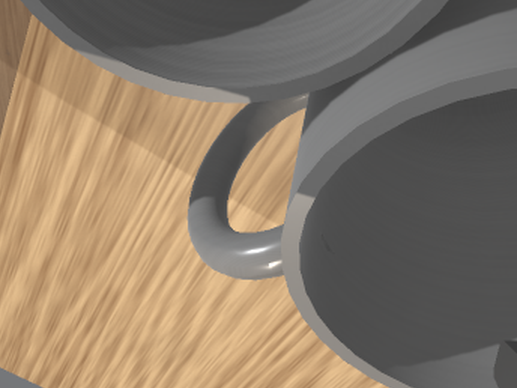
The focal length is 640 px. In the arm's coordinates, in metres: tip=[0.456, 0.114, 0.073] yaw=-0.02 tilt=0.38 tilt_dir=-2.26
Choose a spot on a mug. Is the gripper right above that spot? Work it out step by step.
Mug: pixel (480, 173)
Going straight down, the gripper lands at: (249, 264)
Error right in the image ≈ 0.052 m
Error up in the image ≈ -0.009 m, after correcting for the viewing angle (in raw pixels, the point is above the landing spot)
Image right, in the arm's axes = (cos(yaw), sin(yaw)) = (cos(-0.02), sin(-0.02)) = (1.000, -0.020)
Image up, in the arm's axes = (-sin(yaw), cos(yaw)) = (0.020, 1.000)
Move = error right × image right + error up × image up = 0.052 × (1.000, -0.020) + (-0.009) × (0.020, 1.000) = (0.052, -0.010) m
New position = tip + move = (0.456, 0.114) + (0.052, -0.010) = (0.508, 0.104) m
Distance to move = √(0.052² + (-0.010)²) = 0.053 m
Lined up (within 0.02 m)? 0.053 ≥ 0.02, so no
